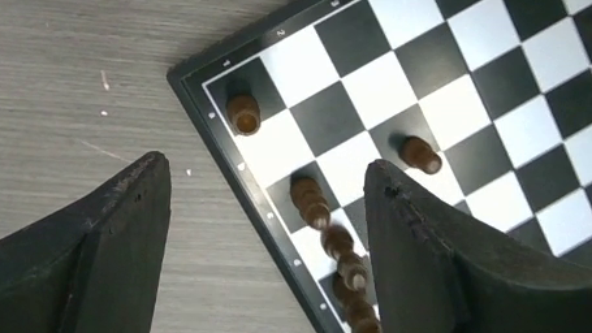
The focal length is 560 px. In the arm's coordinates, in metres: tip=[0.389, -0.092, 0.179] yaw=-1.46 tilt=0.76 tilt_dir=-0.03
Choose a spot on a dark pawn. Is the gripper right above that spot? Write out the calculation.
Dark pawn: pixel (418, 154)
Spot straight below the gripper: (232, 105)
Error right in the picture ≈ 0.096 m
Error up in the picture ≈ -0.027 m
Picture right, in the arm's axes = (cos(yaw), sin(yaw)) = (cos(-1.46), sin(-1.46)) = (0.111, -0.994)
Picture up, in the arm's axes = (-sin(yaw), cos(yaw)) = (0.994, 0.111)
Move = error right * picture right + error up * picture up = 0.096 * (0.111, -0.994) + (-0.027) * (0.994, 0.111) = (-0.016, -0.098) m
New position = tip + move = (0.389, -0.092) + (-0.016, -0.098) = (0.373, -0.190) m
Length of the move = sqrt((-0.016)^2 + (-0.098)^2) = 0.099 m
Lined up (within 0.02 m)? 0.099 >= 0.02, so no
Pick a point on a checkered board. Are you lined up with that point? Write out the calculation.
Checkered board: pixel (445, 50)
Spot straight below the gripper: (232, 105)
Error right in the picture ≈ 0.114 m
Error up in the picture ≈ 0.027 m
Picture right, in the arm's axes = (cos(yaw), sin(yaw)) = (cos(-1.46), sin(-1.46)) = (0.111, -0.994)
Picture up, in the arm's axes = (-sin(yaw), cos(yaw)) = (0.994, 0.111)
Move = error right * picture right + error up * picture up = 0.114 * (0.111, -0.994) + 0.027 * (0.994, 0.111) = (0.039, -0.110) m
New position = tip + move = (0.389, -0.092) + (0.039, -0.110) = (0.428, -0.202) m
Length of the move = sqrt(0.039^2 + (-0.110)^2) = 0.117 m
Lined up (within 0.02 m)? 0.117 >= 0.02, so no
